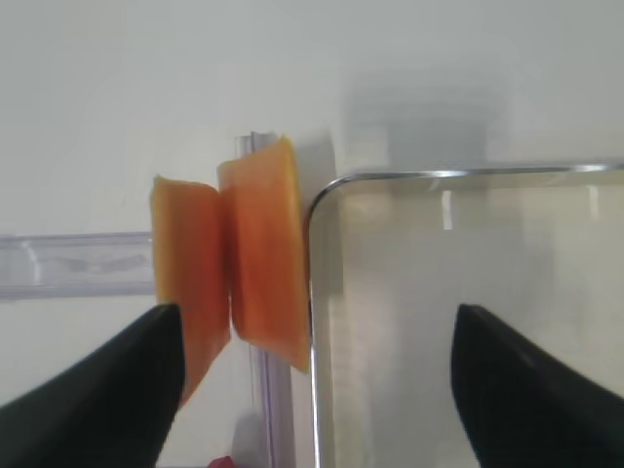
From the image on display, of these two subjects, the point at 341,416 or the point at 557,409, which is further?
the point at 341,416

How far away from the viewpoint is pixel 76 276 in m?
0.27

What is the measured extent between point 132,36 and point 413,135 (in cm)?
15.8

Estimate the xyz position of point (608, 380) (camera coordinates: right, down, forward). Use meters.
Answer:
(0.159, 0.091, 0.259)

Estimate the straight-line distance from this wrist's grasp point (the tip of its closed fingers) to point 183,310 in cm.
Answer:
7.1

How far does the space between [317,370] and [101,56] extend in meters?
0.21

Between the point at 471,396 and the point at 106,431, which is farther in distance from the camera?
the point at 471,396

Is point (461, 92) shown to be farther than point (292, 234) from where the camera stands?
Yes

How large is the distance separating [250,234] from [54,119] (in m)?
0.14

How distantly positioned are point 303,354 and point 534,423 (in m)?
0.11

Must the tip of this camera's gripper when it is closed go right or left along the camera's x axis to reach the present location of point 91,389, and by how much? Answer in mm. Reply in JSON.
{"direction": "left", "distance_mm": 37}

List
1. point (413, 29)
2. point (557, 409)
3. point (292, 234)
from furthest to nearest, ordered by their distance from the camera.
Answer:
point (413, 29) → point (292, 234) → point (557, 409)

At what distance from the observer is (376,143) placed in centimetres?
25.4

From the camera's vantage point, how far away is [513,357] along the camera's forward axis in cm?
8.9

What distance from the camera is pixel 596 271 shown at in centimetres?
25.5

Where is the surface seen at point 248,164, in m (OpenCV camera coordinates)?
(-0.029, -0.021, 0.212)

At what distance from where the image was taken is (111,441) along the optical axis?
0.271ft

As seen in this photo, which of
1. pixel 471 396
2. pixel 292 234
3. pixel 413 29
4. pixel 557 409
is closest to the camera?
pixel 557 409

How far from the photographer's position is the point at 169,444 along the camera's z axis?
0.27 m

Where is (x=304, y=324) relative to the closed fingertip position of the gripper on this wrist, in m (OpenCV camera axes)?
(-0.004, 0.014, 0.058)

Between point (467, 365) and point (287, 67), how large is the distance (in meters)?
0.19

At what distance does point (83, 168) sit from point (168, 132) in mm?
50

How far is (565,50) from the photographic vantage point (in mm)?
244

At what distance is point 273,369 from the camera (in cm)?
26.3

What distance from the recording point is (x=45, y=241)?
26.4 cm

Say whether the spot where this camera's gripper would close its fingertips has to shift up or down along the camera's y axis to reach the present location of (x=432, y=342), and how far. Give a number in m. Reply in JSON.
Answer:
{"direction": "down", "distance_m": 0.044}

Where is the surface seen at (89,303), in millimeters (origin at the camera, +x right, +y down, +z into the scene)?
(-124, 51, 267)
